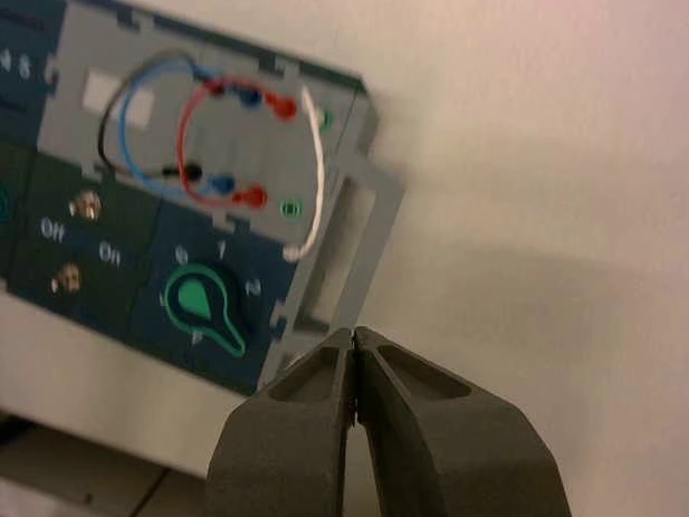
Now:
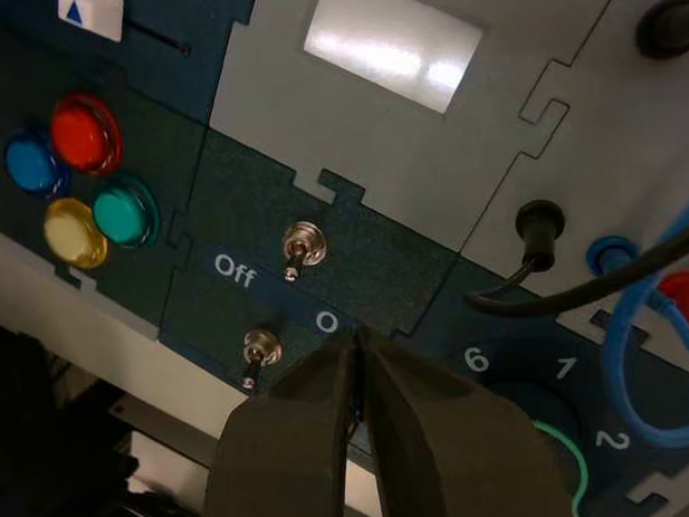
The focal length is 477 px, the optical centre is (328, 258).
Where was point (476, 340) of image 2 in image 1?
[179, 241]
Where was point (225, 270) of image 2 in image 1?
[47, 232]
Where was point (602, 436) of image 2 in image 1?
[248, 286]
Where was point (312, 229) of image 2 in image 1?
[92, 193]
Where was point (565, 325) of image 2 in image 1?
[216, 226]
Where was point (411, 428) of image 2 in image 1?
on the gripper
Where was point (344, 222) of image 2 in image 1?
[108, 189]
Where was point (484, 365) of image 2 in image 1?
[185, 258]
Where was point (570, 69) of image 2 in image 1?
[189, 106]
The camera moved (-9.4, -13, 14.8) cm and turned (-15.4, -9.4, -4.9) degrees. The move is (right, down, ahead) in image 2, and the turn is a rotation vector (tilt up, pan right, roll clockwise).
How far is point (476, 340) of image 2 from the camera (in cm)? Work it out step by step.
In image 1: (179, 241)
Lens distortion: small
Corrected for the turn = (179, 241) rotated by (15.4, 9.4, 4.9) degrees = (264, 101)
Disparity in y = 101 - 340 = -239 px
Pixels from centre = 101 - 258 = -157 px
Depth = (focal length · move down - pixels from centre · move ahead) / disparity = (477 · (-13) - (-157) · 14.8) / (-239) = (-6201 - (-2323.6)) / (-239) = -3877.4 / (-239) = 16.2 cm
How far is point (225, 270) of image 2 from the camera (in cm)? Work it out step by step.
In image 1: (47, 232)
Lens distortion: small
Corrected for the turn = (47, 232) rotated by (15.4, 9.4, 4.9) degrees = (140, 85)
Disparity in y = 85 - 270 = -185 px
Pixels from centre = 85 - 258 = -173 px
Depth = (focal length · move down - pixels from centre · move ahead) / disparity = (477 · (-13) - (-173) · 14.8) / (-185) = (-6201 - (-2560.4)) / (-185) = -3640.6 / (-185) = 19.7 cm
